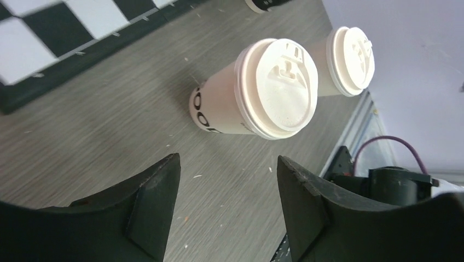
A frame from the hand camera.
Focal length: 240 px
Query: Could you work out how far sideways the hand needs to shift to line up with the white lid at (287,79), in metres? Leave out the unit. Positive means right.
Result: 0.050
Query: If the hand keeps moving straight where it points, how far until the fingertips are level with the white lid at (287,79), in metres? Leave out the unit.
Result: 0.081
